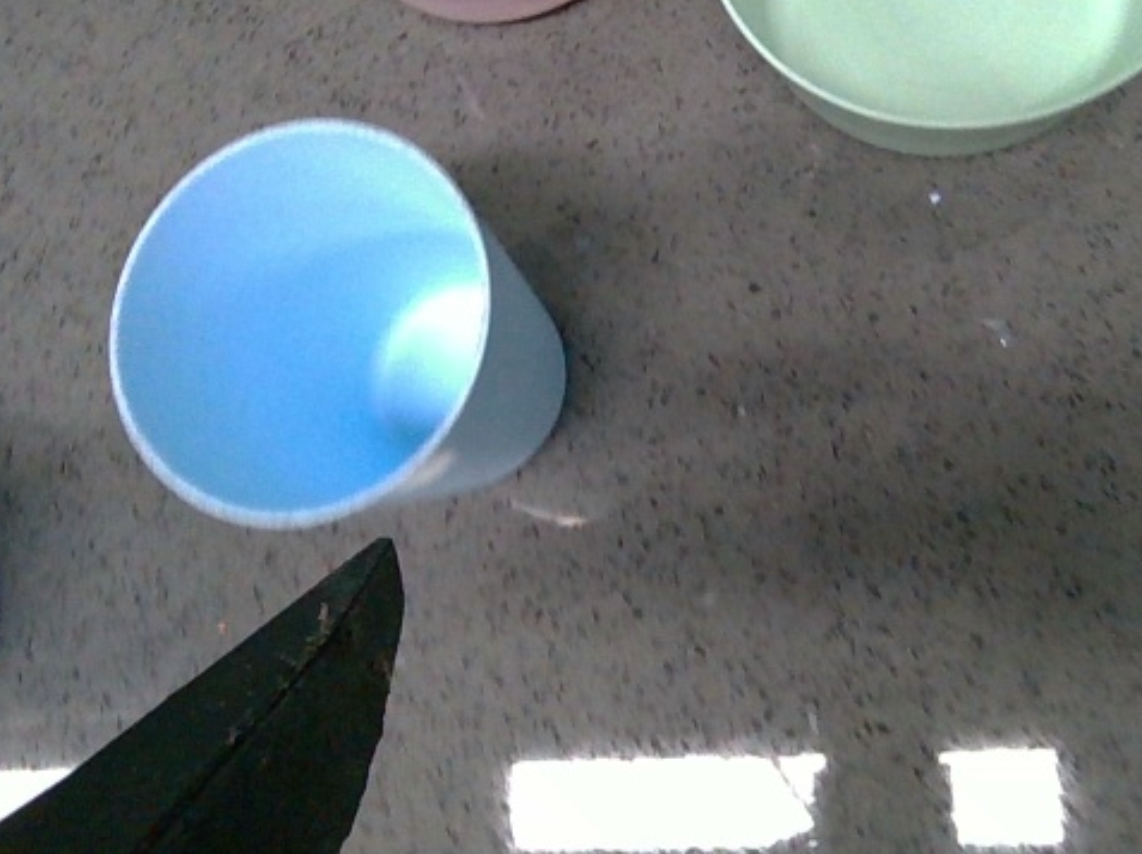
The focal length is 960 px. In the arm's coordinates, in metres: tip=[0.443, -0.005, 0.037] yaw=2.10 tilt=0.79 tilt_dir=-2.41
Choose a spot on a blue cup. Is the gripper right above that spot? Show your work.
Blue cup: at (336, 350)
Spot straight below the gripper: (832, 581)
Error right in the image ≈ -0.116 m
Error up in the image ≈ 0.053 m
Image right, in the arm's axes = (cos(yaw), sin(yaw)) = (cos(2.10), sin(2.10)) = (-0.505, 0.863)
Image up, in the arm's axes = (-sin(yaw), cos(yaw)) = (-0.863, -0.505)
Move = error right × image right + error up × image up = -0.116 × (-0.505, 0.863) + 0.053 × (-0.863, -0.505) = (0.013, -0.127) m
Goal = tip + move = (0.443, -0.005) + (0.013, -0.127) = (0.456, -0.132) m
Distance to move = √(0.013² + (-0.127)²) = 0.128 m
Lined up (within 0.02 m)? 0.128 ≥ 0.02, so no
